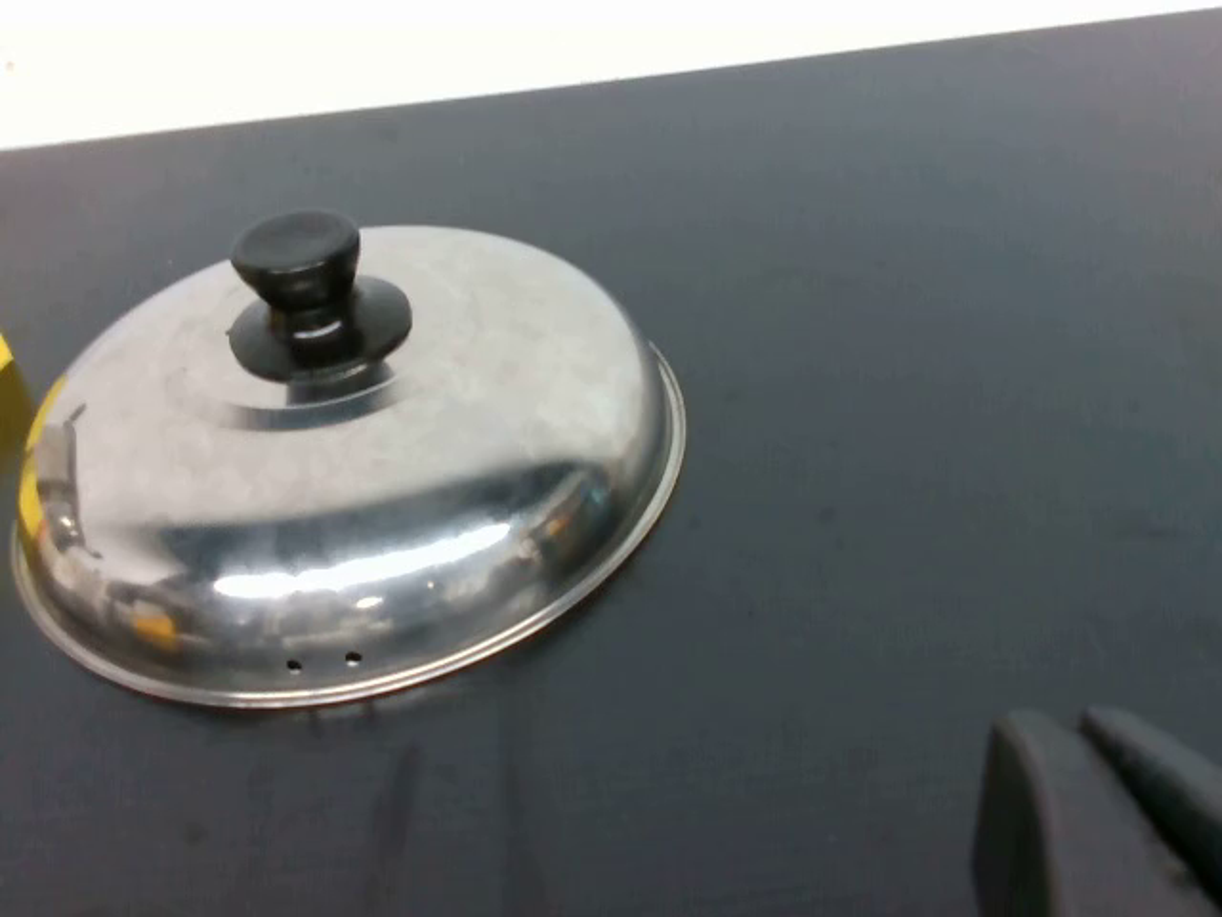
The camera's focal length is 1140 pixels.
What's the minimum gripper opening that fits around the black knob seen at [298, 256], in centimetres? That'd be about 3.2 cm.
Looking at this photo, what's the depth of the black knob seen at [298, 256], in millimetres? Its depth is about 305 mm.
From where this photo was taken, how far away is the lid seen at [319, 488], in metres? Looks like 0.289 m.
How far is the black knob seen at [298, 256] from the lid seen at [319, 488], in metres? Approximately 0.064 m.
